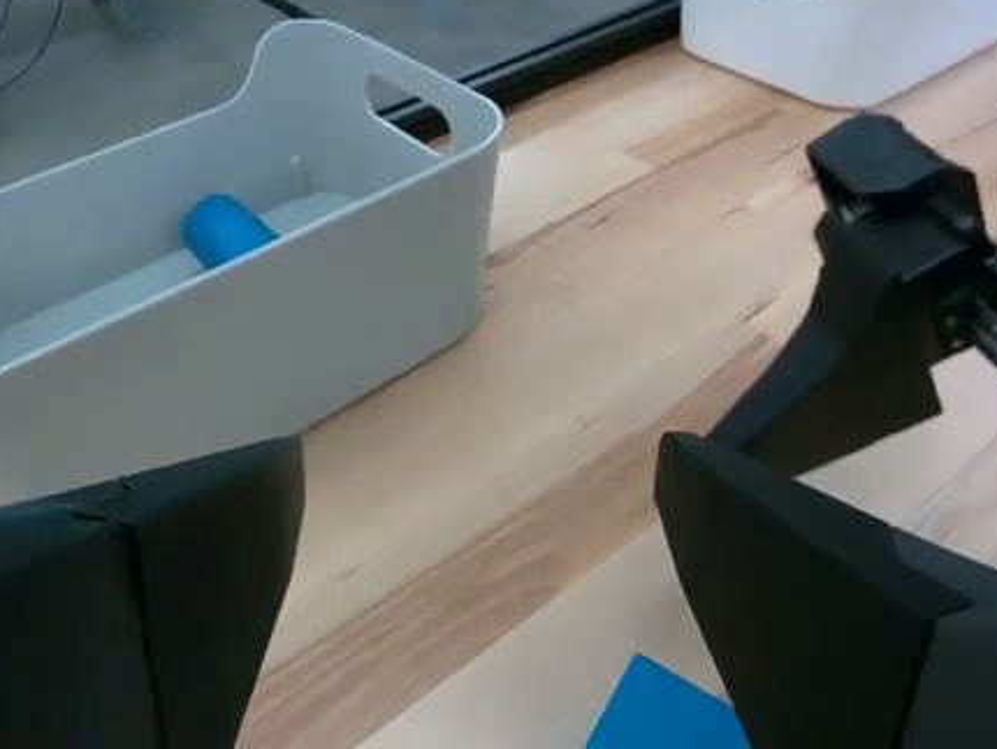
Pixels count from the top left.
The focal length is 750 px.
the blue cylinder located at column 223, row 228 distance along gripper axis - 8 inches.
end effector lateral offset to the blue cylinder located at column 223, row 228 - Left: 3 inches.
